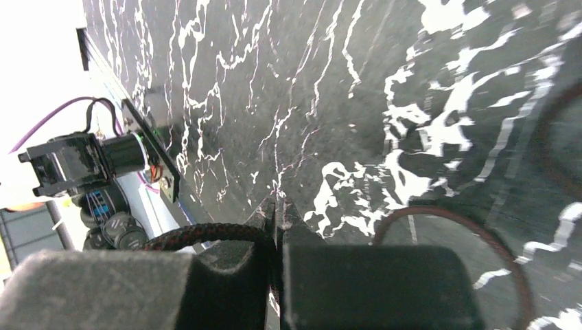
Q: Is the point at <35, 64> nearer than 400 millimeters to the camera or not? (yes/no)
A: no
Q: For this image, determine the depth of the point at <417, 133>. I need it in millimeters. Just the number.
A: 152
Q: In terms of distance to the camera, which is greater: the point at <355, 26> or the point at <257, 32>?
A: point at <257, 32>
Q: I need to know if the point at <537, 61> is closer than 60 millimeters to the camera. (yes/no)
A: no
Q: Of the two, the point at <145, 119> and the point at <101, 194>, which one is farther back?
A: point at <101, 194>
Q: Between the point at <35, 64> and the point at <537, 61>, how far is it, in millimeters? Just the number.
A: 765
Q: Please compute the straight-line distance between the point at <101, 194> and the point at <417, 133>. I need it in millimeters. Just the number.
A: 895
